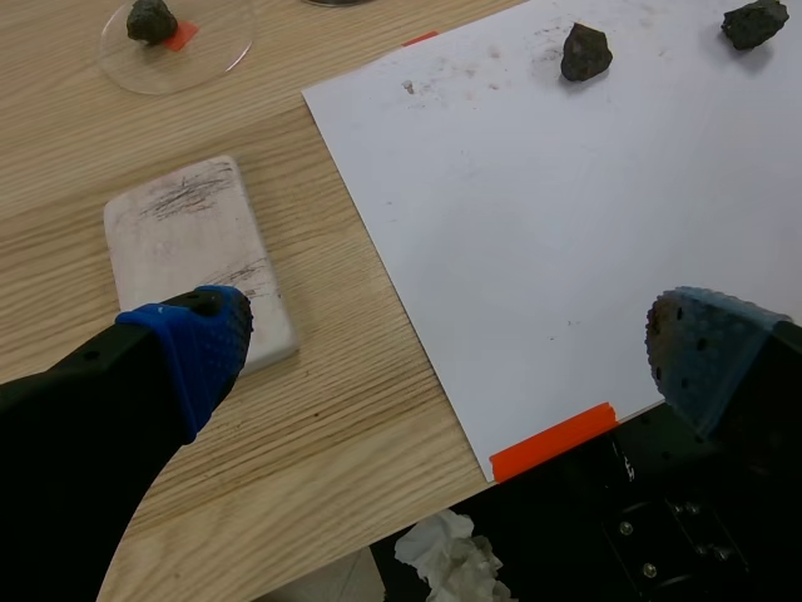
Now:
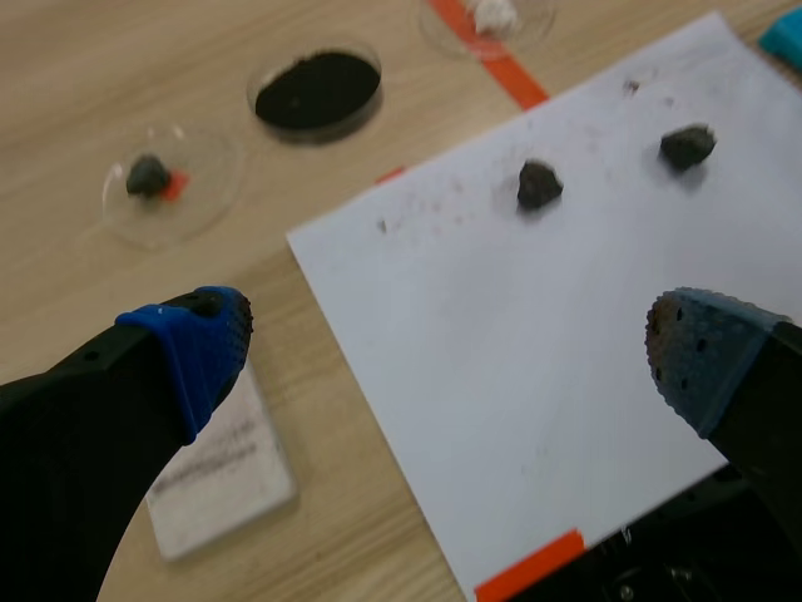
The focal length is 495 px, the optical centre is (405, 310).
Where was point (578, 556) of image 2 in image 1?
[608, 428]
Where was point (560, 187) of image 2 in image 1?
[609, 57]
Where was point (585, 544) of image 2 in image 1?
[617, 418]
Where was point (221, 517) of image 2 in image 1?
hidden
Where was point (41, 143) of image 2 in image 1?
out of view
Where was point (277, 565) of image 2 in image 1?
[270, 421]
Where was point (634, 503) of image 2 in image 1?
hidden
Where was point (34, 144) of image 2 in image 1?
out of view
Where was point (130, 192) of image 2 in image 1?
[131, 36]
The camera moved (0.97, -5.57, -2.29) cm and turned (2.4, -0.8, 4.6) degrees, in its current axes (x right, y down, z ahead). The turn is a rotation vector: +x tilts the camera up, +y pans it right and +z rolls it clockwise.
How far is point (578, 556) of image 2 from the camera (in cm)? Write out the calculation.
Same point in image 1: (608, 428)
Lens distortion: small
Corrected for the turn = (608, 428) rotated by (-2.4, 0.8, -4.6) degrees = (628, 434)
Parallax in y = 434 − 556 = -122 px
Pixels from centre = 434 − 310 = 124 px
Depth = (focal length × move down − pixels from centre × move ahead) ÷ parallax = (495 × (-5.57) − 124 × (-2.29)) ÷ (-122) = (-2757.15 − (-283.96)) ÷ (-122) = -2473.19 ÷ (-122) = 20.3 cm
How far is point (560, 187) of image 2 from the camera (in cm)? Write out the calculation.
Same point in image 1: (609, 57)
Lens distortion: small
Corrected for the turn = (609, 57) rotated by (-2.4, 0.8, -4.6) degrees = (593, 66)
Parallax in y = 66 − 187 = -121 px
Pixels from centre = 66 − 310 = -244 px
Depth = (focal length × move down − pixels from centre × move ahead) ÷ parallax = (495 × (-5.57) − (-244) × (-2.29)) ÷ (-121) = (-2757.15 − 558.76) ÷ (-121) = -3315.91 ÷ (-121) = 27.4 cm
